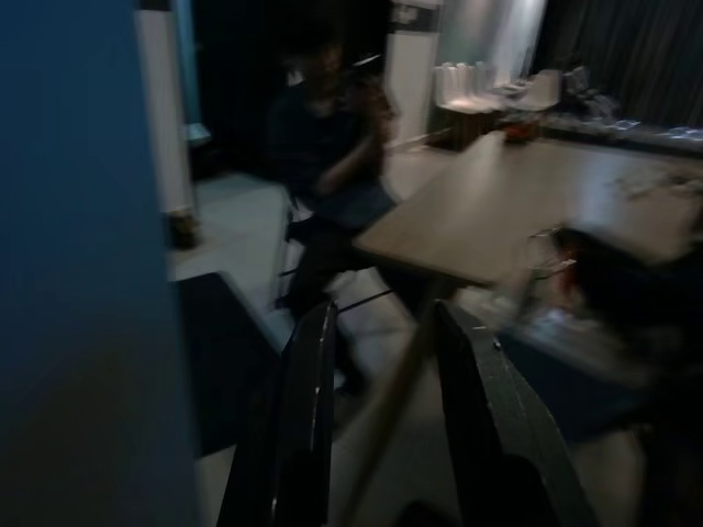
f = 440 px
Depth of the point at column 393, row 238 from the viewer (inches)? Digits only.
30.2
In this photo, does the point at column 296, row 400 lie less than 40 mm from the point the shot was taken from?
No
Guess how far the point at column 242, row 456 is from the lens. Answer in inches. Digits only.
2.7
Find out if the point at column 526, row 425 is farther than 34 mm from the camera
Yes
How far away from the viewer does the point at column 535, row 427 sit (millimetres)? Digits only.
70
